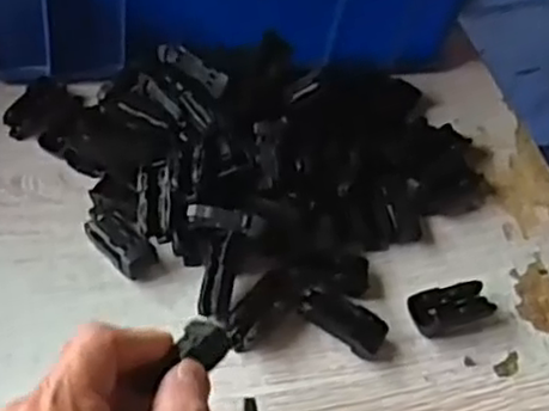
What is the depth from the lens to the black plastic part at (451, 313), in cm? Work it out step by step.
Opposite edges: (410, 315), (482, 286)
Actual size parallel to the image plane ≈ 4.3 cm
Apparent size = √((482 - 410)² + (315 - 286)²) = 78 px
Focal length ≈ 800 px
Distance = focal length · actual size / apparent size = 800 · 4.3 / 78 = 44.1 cm
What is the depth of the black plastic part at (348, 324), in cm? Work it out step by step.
Opposite edges: (305, 292), (382, 345)
Actual size parallel to the image plane ≈ 5.0 cm
Apparent size = √((382 - 305)² + (345 - 292)²) = 93 px
Distance = focal length · actual size / apparent size = 800 · 5.0 / 93 = 43.0 cm
